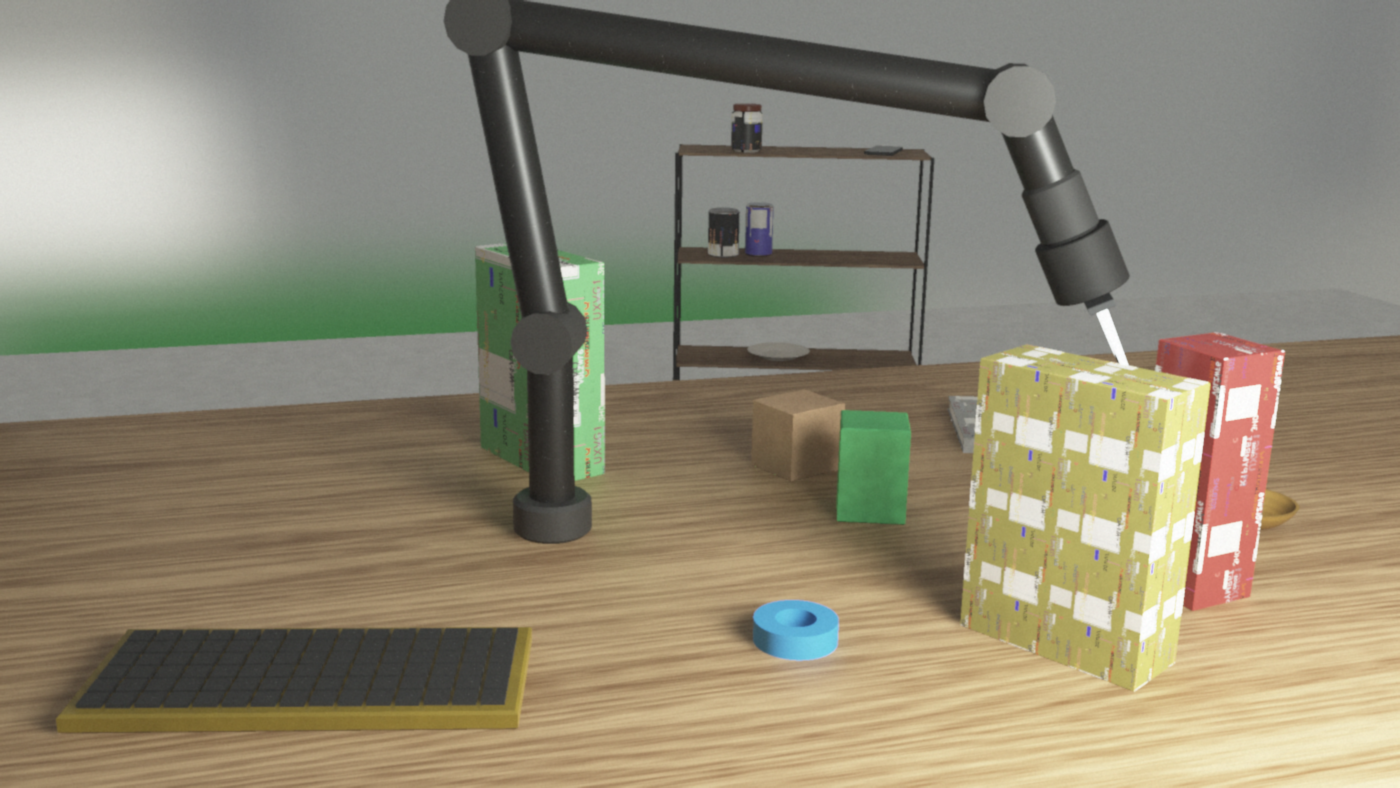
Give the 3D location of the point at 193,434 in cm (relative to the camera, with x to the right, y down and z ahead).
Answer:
(-56.0, 4.5, 150.4)

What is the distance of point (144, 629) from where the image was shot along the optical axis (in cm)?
101.3

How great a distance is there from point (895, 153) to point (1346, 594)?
213.7 centimetres

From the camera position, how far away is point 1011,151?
109.0cm

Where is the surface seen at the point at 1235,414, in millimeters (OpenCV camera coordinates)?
(420, 16, 1067)

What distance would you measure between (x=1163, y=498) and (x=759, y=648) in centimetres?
31.3

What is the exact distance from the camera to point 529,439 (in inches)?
47.87

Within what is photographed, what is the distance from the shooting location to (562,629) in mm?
1055

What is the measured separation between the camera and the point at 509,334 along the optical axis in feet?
4.546

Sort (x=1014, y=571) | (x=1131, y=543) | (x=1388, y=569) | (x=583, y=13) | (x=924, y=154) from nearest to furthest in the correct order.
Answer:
(x=1131, y=543)
(x=1014, y=571)
(x=583, y=13)
(x=1388, y=569)
(x=924, y=154)

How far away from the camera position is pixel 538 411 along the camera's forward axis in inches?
47.18

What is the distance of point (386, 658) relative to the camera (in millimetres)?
969

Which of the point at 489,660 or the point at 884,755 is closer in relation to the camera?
the point at 884,755

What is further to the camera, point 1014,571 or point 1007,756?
point 1014,571

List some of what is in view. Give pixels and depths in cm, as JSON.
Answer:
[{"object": "box", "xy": [1082, 510], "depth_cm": 97.5}, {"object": "keyboard", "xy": [305, 680], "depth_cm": 93.6}]

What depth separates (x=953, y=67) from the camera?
3.529ft

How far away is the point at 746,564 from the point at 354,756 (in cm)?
41.3

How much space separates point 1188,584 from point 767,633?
359 millimetres
